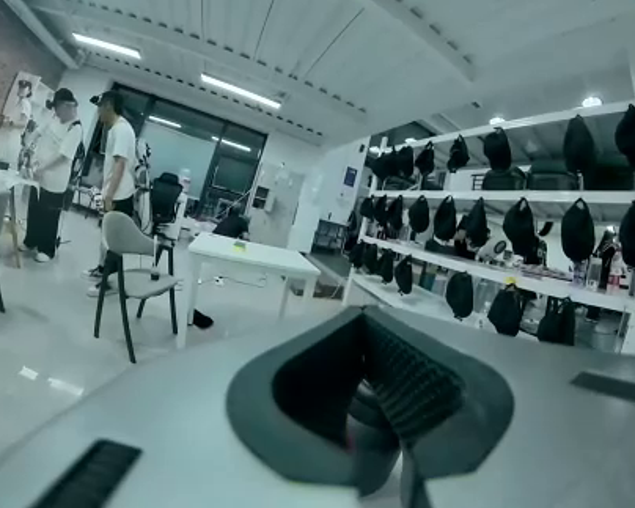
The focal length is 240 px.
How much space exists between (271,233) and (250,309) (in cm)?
234.8

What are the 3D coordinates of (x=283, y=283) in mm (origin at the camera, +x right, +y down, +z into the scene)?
(-501, 448, 3640)

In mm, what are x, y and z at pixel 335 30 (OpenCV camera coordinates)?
(97, -2134, 1651)

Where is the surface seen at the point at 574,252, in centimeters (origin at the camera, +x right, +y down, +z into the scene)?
(101.8, 6.6, 64.7)

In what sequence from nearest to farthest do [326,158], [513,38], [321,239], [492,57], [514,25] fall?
1. [514,25]
2. [513,38]
3. [492,57]
4. [326,158]
5. [321,239]

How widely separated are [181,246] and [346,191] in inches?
128.86

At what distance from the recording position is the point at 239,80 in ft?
10.21

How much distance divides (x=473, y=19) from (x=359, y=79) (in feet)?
5.28

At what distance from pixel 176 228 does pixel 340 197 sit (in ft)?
10.46

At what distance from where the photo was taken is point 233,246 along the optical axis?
1.65 meters

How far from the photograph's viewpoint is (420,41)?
4.220 ft

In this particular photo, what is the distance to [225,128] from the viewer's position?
4.14 meters

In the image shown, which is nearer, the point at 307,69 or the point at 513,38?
the point at 513,38

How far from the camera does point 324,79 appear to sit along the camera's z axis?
261.3 cm

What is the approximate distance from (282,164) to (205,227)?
1.88 metres

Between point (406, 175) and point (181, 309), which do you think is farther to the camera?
point (406, 175)

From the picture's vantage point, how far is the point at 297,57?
7.360 feet

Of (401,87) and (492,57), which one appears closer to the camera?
(492,57)

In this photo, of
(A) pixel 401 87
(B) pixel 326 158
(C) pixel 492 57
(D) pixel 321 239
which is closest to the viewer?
(C) pixel 492 57

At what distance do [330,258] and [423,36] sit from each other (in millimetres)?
4125

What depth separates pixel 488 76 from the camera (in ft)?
4.75

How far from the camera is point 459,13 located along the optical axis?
100.0cm

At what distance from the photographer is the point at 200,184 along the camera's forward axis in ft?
14.28
